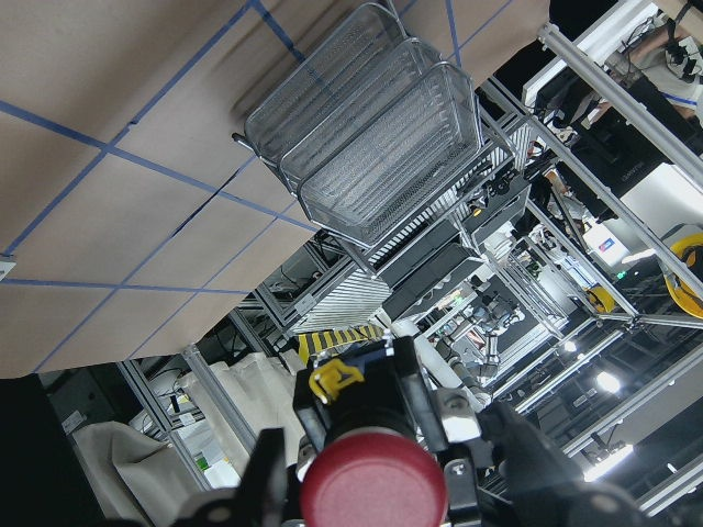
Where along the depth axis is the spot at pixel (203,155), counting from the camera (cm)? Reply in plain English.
Relative to the camera, the spot at pixel (203,155) sits at a depth of 73 centimetres.
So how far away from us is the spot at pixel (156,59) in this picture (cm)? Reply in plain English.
From the lens, the spot at pixel (156,59) is about 54 centimetres away.
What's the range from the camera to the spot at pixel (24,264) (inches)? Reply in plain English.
The range from the camera to the spot at pixel (24,264) is 26 inches.
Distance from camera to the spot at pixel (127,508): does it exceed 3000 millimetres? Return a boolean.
False
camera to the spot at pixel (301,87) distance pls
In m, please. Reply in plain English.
Relative to the camera, the spot at pixel (301,87) sits at a depth of 0.71 metres.
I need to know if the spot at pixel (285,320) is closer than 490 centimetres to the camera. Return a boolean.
True
